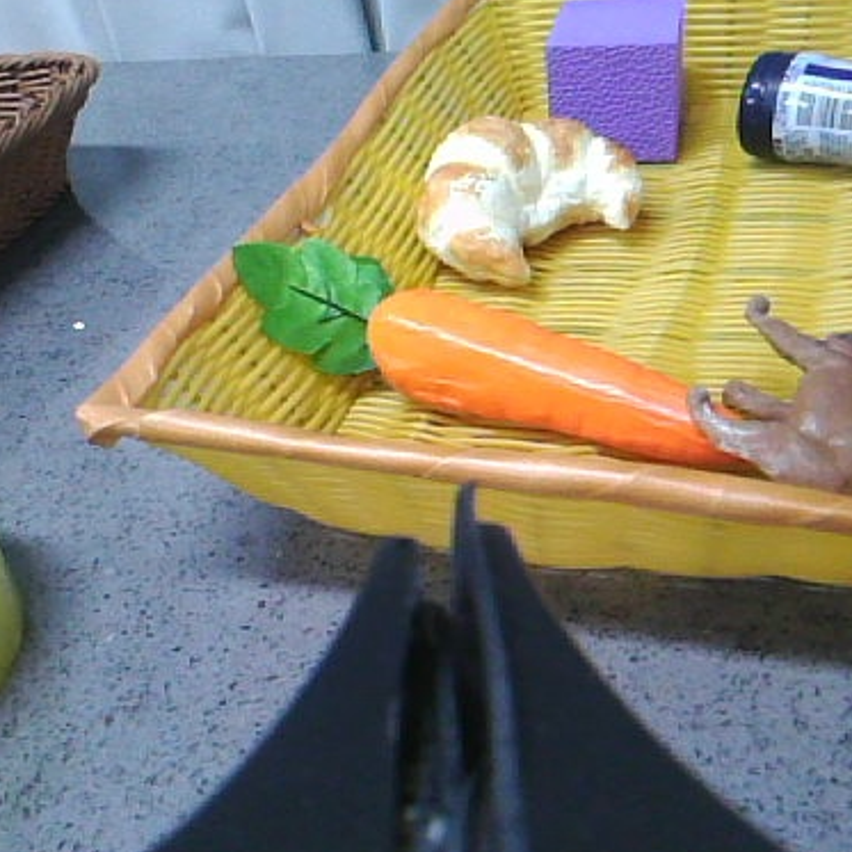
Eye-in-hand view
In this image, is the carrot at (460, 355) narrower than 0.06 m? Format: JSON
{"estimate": true}
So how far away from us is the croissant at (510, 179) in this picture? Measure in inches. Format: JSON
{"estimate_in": 18.4}
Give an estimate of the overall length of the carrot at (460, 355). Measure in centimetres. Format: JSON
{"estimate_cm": 11.8}
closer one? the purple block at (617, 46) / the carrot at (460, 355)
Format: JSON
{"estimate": "carrot"}
